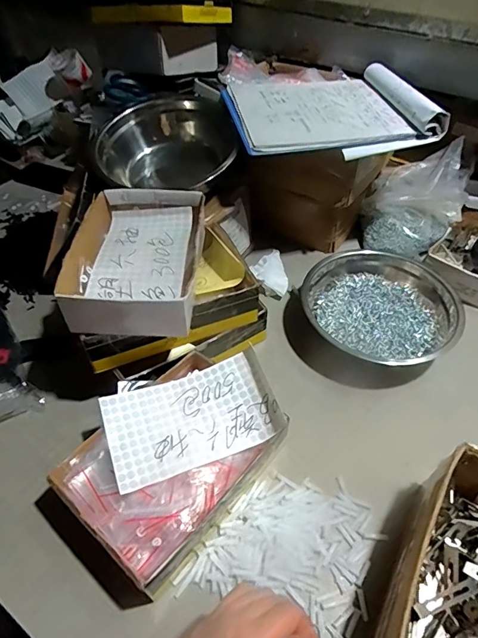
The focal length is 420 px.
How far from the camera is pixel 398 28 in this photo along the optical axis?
2.465ft

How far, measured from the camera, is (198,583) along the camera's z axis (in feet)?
1.56

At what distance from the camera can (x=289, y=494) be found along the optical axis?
1.764ft

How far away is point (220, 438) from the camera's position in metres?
0.53

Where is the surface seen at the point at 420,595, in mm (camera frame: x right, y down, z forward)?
(198, 302, 462)

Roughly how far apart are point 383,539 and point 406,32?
2.660 ft

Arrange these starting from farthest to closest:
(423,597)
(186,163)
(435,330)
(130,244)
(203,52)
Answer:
1. (203,52)
2. (186,163)
3. (435,330)
4. (130,244)
5. (423,597)

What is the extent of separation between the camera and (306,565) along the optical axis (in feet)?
1.59

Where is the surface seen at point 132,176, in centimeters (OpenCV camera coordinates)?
(-19.7, -26.4, 78.5)

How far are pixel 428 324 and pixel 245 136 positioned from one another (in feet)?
1.39

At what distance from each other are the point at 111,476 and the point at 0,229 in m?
0.63

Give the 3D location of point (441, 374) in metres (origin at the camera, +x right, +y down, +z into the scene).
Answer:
(0.320, 0.087, 0.668)

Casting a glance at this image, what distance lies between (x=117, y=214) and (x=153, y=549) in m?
0.45

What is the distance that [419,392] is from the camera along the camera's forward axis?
0.66m

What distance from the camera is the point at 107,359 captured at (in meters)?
0.56

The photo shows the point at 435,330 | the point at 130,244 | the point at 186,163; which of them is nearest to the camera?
the point at 130,244

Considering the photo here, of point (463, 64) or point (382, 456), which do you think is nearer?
point (382, 456)

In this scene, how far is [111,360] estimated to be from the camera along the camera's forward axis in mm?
567

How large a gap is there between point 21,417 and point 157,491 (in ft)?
0.84

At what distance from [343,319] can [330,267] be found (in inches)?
3.84

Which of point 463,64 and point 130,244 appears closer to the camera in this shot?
point 130,244

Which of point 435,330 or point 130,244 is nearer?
point 130,244

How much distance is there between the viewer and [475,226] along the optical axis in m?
0.87
